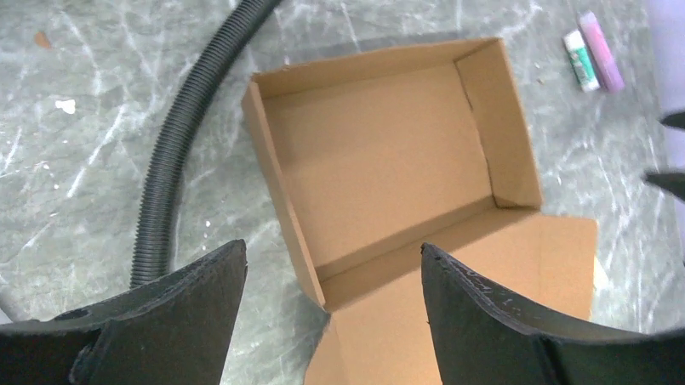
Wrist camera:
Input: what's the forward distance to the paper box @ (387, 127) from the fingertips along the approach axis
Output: 22.3 cm
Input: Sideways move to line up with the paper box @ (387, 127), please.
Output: Right 4.5 cm
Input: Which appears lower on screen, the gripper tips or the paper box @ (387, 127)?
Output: The gripper tips
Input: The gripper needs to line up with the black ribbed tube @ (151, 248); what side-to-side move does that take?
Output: Left 14.5 cm
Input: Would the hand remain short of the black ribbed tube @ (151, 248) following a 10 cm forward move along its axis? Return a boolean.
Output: False
